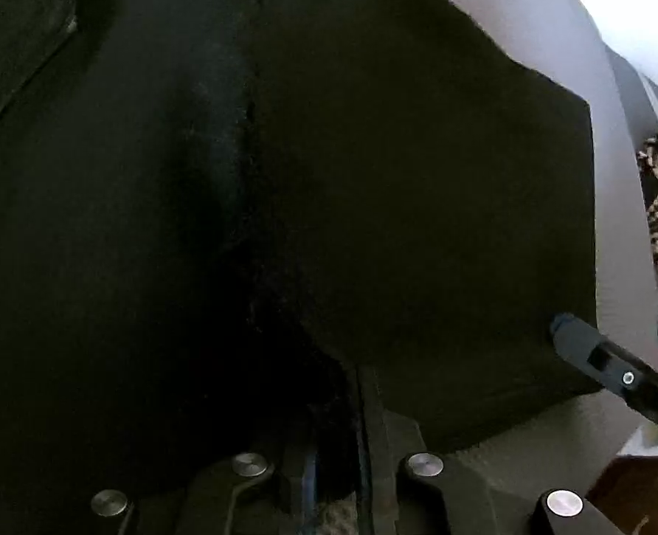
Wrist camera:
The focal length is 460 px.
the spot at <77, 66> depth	8.6 cm
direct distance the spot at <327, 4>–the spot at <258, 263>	9.6 cm
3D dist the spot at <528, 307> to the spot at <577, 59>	36.7 cm
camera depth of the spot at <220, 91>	11.2 cm
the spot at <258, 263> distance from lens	11.8 cm
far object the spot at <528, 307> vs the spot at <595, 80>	The spot at <595, 80>
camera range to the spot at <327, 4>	14.2 cm
